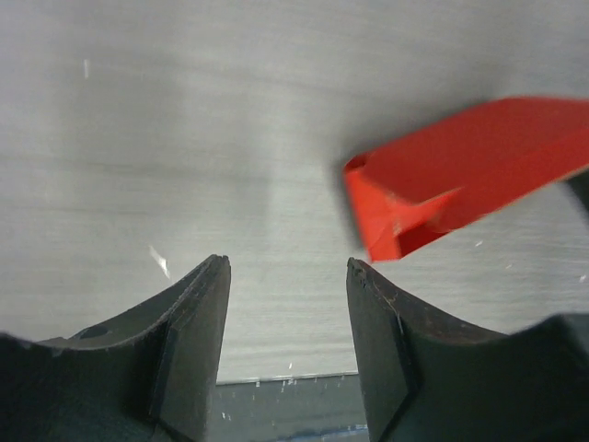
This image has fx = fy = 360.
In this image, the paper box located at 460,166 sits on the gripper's right.
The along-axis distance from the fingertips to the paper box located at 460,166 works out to 0.08 metres.
